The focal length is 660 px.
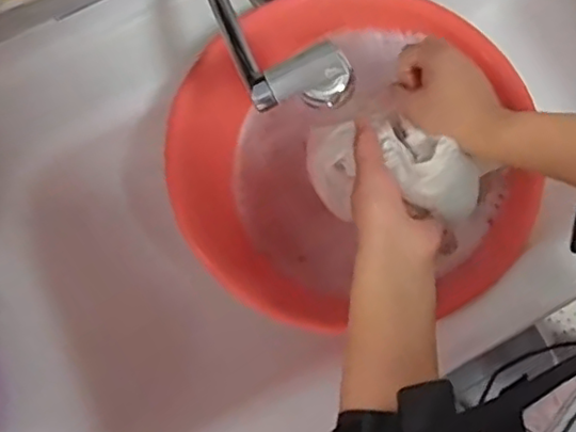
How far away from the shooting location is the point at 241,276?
2.068ft

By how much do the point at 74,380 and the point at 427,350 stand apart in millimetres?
429

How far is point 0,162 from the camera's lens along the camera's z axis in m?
0.77

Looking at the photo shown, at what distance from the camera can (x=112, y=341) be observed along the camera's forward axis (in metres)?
0.78

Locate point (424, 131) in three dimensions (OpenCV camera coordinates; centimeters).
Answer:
(10.8, -6.7, 50.5)

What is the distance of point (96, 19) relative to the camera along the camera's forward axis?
800 millimetres

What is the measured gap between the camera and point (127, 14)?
801 millimetres

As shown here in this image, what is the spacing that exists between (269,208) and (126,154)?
187 millimetres

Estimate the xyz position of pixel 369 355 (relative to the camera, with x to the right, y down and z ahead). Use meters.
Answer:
(0.056, 0.088, 0.442)

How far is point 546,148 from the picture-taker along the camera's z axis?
431mm

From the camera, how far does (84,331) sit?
0.77 meters

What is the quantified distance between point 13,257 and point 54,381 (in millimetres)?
132

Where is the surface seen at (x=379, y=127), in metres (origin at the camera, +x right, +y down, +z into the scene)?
(0.077, -0.073, 0.533)

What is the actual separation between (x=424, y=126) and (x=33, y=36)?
495mm

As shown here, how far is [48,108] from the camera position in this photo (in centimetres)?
79.6

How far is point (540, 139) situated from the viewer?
0.43m
